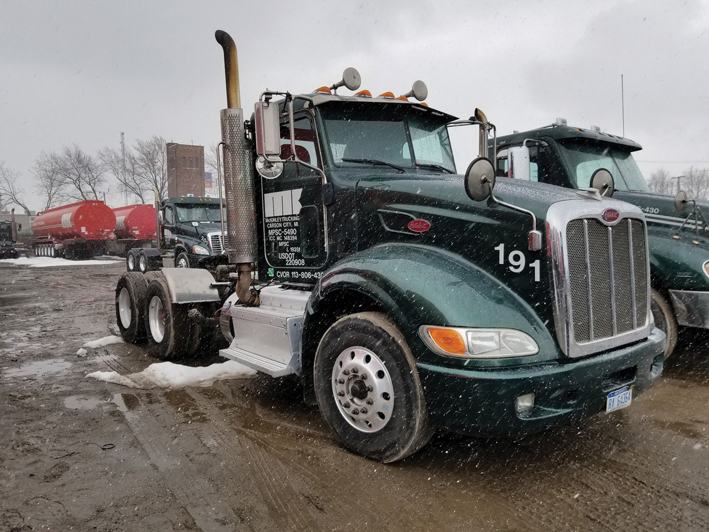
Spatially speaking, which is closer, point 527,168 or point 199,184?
point 527,168

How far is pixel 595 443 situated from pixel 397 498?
1566mm

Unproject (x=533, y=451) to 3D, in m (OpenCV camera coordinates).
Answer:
(1.18, 1.22, 3.52)

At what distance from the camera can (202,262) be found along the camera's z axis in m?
6.38

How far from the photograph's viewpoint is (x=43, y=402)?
4715mm

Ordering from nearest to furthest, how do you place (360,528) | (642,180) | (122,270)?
1. (360,528)
2. (642,180)
3. (122,270)

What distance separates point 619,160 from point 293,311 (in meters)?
4.76

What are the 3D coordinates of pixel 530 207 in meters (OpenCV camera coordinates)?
(1.03, -0.35, 3.15)

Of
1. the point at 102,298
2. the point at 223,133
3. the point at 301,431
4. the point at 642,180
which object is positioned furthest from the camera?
the point at 102,298

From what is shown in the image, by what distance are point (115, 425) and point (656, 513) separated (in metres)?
3.66

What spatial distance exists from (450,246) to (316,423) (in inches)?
68.8

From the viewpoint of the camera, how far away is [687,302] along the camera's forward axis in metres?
5.02

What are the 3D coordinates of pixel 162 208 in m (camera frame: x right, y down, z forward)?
(-6.01, -1.78, 16.73)

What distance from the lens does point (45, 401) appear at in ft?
15.6

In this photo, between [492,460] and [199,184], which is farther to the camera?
[199,184]

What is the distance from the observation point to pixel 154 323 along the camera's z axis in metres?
6.35

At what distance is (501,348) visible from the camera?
9.42ft

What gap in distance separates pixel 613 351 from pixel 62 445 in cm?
369

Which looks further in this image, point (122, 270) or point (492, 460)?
point (122, 270)

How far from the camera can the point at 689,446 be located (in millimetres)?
3600

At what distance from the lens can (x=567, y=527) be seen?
264cm

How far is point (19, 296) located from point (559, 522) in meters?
14.1

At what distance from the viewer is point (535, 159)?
6.47 metres
